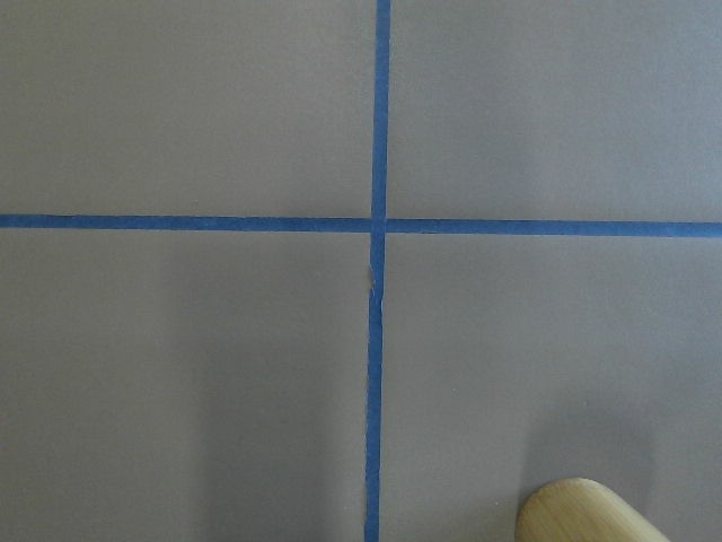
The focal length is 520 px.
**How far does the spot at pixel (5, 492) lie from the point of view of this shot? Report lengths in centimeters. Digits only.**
37.0

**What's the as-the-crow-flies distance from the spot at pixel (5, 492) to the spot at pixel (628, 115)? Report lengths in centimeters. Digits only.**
51.7

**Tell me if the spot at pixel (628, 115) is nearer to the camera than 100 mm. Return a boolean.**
false

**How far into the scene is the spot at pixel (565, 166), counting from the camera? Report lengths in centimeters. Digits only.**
36.6

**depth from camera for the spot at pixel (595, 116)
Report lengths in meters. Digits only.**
0.367

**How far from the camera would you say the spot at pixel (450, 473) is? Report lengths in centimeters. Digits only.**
35.9

